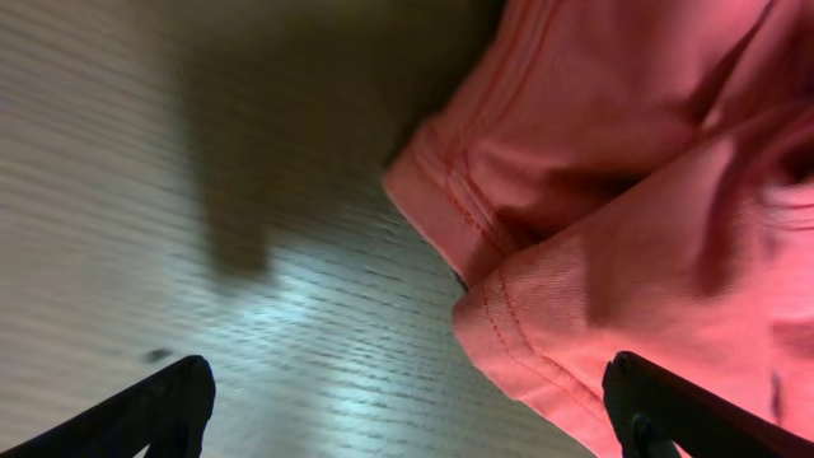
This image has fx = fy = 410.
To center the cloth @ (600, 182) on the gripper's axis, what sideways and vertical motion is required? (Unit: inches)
You'd move 2.2 inches right and 1.2 inches up.

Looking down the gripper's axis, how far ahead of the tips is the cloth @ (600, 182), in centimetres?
Approximately 4.5 centimetres.

